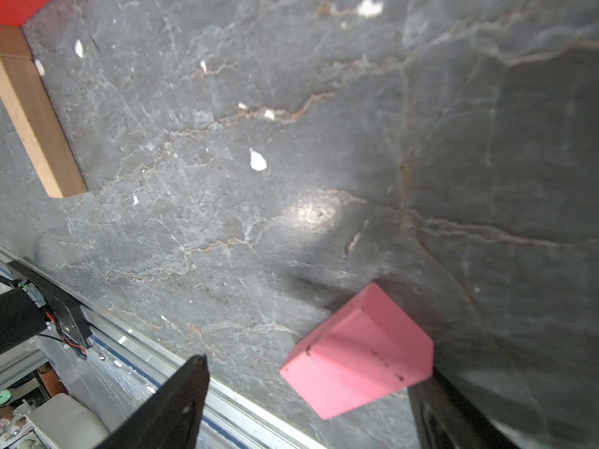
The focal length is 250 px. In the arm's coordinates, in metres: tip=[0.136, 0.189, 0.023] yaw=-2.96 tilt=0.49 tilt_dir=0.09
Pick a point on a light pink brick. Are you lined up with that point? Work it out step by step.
Light pink brick: at (366, 354)
Where the gripper would land: (318, 359)
Error right in the image: about 0.017 m
Error up in the image: about 0.011 m
Image right, in the arm's axes = (cos(yaw), sin(yaw)) = (cos(-2.96), sin(-2.96)) = (-0.984, -0.181)
Image up, in the arm's axes = (-sin(yaw), cos(yaw)) = (0.181, -0.984)
Move = error right * image right + error up * image up = 0.017 * (-0.984, -0.181) + 0.011 * (0.181, -0.984) = (-0.015, -0.014) m
New position = tip + move = (0.136, 0.189) + (-0.015, -0.014) = (0.121, 0.175) m
Distance to move = sqrt((-0.015)^2 + (-0.014)^2) = 0.021 m
Lined up (within 0.02 m)? 0.021 >= 0.02, so no
